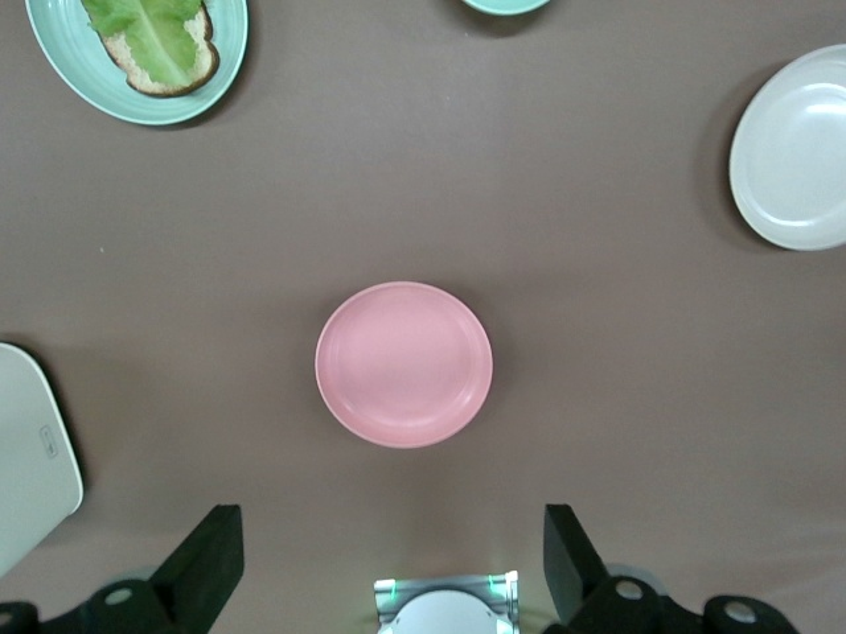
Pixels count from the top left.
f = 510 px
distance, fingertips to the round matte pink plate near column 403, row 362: 17.0in.
